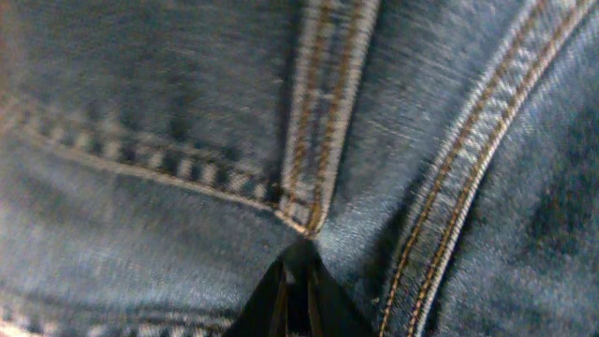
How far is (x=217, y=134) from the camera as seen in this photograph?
9.6cm

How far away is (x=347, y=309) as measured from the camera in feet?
0.211

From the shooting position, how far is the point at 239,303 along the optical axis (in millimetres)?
96

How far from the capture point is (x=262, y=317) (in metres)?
0.062

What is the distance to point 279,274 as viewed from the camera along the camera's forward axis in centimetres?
8.4

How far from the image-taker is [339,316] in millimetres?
61
